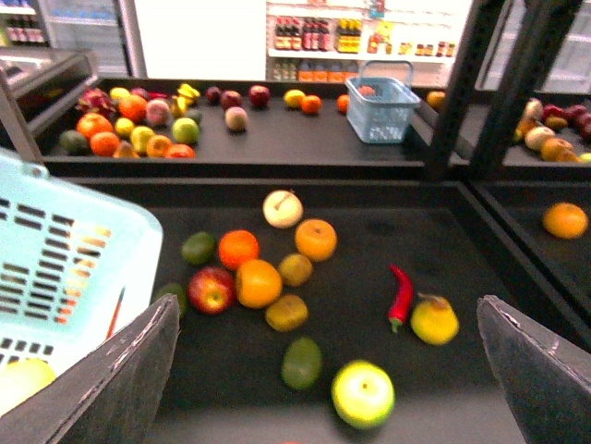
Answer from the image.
From where the picture was taken, the black shelf tray at (369, 251) is about 0.83 m away.
Seen from the camera, the green fruit at (302, 363) lies at a depth of 0.54 m.
The estimated depth of the red chili at (399, 294) from the camera is 0.69 m.
Of the yellow-green apple at (362, 393) and the small blue basket at (380, 105), the one nearer the lens is the yellow-green apple.
